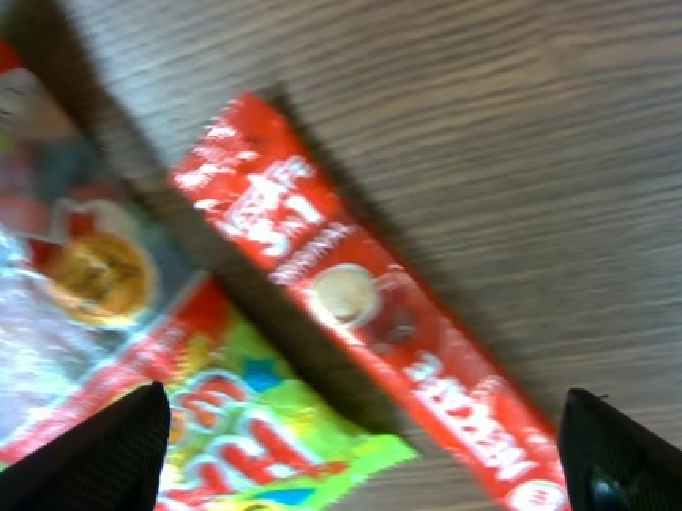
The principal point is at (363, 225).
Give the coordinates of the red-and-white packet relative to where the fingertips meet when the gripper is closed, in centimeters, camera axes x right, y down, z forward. (-2.8, -4.7, 3.5)
